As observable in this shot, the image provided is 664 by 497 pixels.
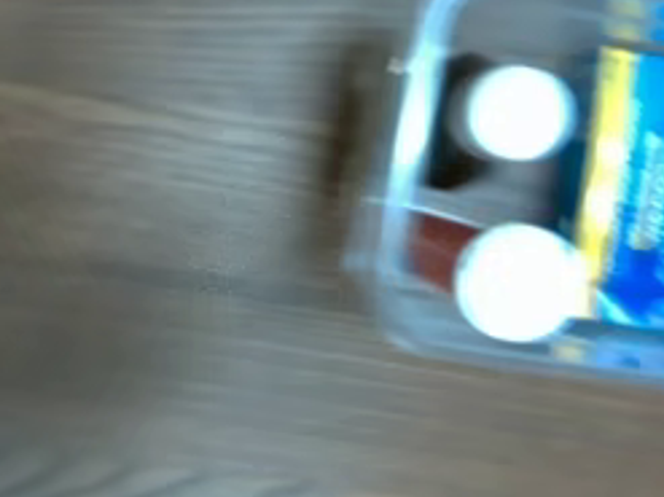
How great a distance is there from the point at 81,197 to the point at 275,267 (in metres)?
0.092

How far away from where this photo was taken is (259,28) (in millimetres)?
382

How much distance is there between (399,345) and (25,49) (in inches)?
8.38

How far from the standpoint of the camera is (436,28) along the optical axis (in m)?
0.298

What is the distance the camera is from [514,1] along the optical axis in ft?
1.047

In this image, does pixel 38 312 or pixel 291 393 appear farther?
pixel 291 393

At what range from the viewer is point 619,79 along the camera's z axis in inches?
15.06

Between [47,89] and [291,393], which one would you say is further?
[291,393]

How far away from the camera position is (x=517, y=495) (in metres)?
0.434

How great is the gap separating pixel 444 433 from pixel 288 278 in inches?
4.14

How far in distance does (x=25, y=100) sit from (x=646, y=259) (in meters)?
0.269

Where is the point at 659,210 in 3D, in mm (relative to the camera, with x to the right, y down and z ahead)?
(132, -15, 389)

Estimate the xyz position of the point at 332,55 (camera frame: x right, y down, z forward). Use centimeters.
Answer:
(-0.2, -8.5, 39.1)

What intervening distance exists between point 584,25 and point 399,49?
78mm

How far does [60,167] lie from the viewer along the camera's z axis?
36.8 centimetres

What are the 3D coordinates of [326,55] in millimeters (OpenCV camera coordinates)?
(-4, -85, 390)

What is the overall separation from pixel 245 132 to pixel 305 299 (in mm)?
79

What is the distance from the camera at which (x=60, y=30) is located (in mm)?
362

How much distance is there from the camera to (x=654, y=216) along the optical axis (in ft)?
1.276

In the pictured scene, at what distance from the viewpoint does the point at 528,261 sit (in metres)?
0.269
